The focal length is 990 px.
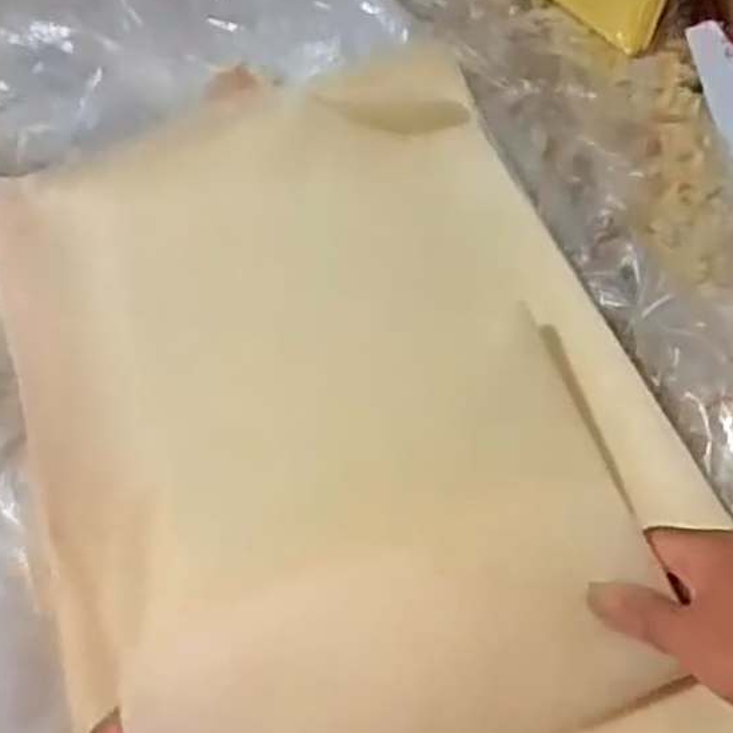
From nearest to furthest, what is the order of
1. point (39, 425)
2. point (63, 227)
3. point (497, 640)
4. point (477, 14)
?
point (497, 640), point (39, 425), point (63, 227), point (477, 14)

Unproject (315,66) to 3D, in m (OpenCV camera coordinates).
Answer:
(-0.033, -0.202, 0.671)

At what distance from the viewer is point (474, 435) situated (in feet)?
1.68

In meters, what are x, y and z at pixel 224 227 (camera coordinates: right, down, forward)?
(-0.087, -0.087, 0.633)

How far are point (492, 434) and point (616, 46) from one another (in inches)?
13.97

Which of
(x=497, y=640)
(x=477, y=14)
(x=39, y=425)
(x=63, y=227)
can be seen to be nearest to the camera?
(x=497, y=640)

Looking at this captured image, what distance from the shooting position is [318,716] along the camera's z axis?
0.44 meters

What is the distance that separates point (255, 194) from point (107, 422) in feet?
0.56

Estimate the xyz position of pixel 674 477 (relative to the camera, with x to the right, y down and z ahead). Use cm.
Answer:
(15.7, 5.7, 49.1)

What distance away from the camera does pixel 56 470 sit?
1.826 feet

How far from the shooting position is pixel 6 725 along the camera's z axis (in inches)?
18.73

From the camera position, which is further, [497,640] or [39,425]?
[39,425]

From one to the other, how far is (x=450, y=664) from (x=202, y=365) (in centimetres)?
23.6

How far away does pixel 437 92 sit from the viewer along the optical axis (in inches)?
25.58

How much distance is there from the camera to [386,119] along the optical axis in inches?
25.22

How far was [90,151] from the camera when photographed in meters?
0.67

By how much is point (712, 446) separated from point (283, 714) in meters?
0.25

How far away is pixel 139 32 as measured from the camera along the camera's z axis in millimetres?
695

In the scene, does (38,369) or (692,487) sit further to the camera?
(38,369)

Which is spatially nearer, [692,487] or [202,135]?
[692,487]

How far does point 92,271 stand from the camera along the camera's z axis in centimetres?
62.5

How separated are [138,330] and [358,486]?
178 millimetres

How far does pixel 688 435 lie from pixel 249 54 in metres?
0.40
